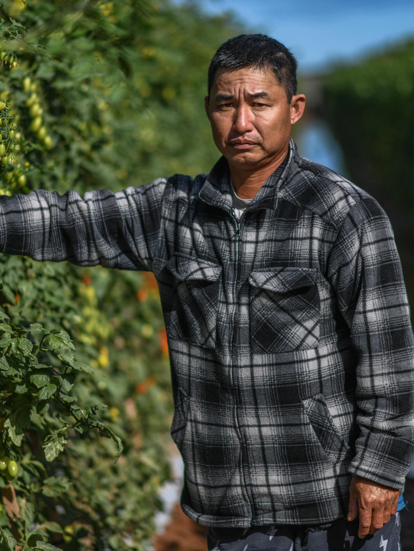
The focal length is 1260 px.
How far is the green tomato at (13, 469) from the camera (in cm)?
331.2
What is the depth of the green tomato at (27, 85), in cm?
396.0
